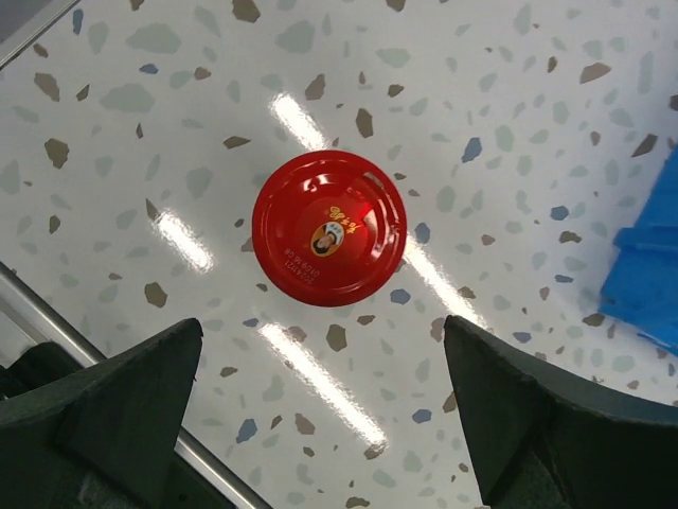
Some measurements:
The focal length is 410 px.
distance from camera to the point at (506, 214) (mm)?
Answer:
Roughly 323 millimeters
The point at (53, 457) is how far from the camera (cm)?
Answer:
Roughly 7.3 centimeters
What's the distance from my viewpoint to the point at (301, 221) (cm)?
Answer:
Roughly 17.0 centimeters
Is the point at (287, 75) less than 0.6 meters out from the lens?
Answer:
Yes
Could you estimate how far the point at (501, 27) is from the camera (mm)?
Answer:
Roughly 308 millimeters
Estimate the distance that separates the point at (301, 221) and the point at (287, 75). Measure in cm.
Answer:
Roughly 16.9 centimeters
